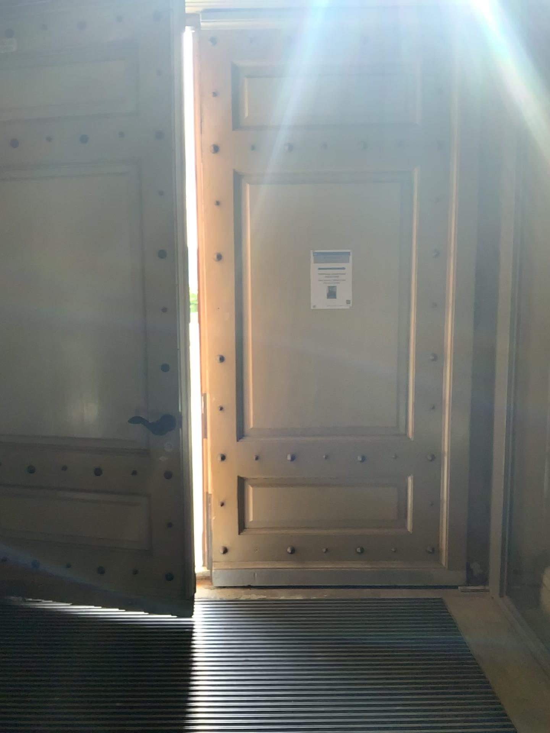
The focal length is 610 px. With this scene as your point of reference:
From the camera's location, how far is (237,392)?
320cm

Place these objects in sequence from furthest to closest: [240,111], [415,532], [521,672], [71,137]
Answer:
[415,532] → [240,111] → [71,137] → [521,672]

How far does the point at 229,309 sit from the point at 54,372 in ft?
3.01

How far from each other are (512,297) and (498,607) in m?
1.52

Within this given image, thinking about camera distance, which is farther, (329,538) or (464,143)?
(329,538)

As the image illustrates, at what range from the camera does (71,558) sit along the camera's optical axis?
3.10m

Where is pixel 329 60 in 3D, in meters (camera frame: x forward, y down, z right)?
(3.00, -1.46, 0.27)

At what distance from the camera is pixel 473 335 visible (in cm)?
308

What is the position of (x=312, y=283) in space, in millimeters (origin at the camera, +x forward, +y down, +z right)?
(3121, -382, 195)

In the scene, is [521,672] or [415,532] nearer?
[521,672]

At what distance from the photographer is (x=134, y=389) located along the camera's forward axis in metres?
2.92

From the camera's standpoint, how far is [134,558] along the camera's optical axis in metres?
3.02

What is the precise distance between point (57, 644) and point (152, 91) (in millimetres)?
2492

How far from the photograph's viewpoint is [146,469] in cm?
293

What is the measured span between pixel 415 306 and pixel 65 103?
1.94 meters

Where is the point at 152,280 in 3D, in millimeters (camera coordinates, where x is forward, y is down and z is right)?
(2826, -359, -562)

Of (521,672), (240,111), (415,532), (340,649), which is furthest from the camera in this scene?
(415,532)

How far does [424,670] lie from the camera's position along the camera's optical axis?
2527 millimetres

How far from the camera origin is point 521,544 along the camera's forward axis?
307 centimetres

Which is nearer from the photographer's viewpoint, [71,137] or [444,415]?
[71,137]

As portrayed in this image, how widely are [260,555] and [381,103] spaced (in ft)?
7.87

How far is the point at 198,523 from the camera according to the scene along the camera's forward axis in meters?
3.36

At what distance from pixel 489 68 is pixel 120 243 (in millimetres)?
1955
